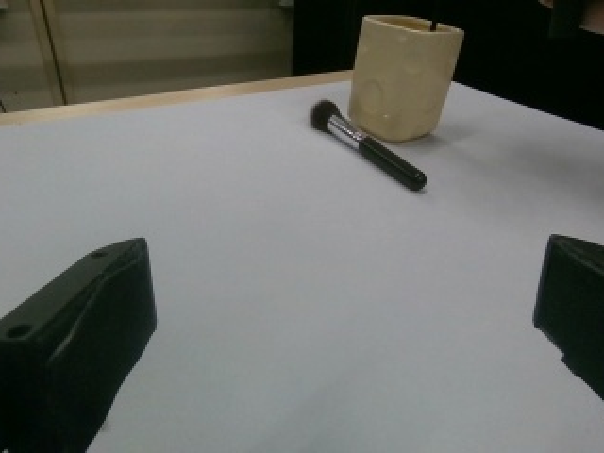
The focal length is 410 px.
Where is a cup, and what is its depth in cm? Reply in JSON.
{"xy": [408, 53], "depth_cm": 37.1}
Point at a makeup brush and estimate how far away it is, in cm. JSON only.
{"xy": [327, 119], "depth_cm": 42.0}
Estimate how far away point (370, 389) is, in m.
0.188
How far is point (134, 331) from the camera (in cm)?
8.3
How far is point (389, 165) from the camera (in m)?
0.360
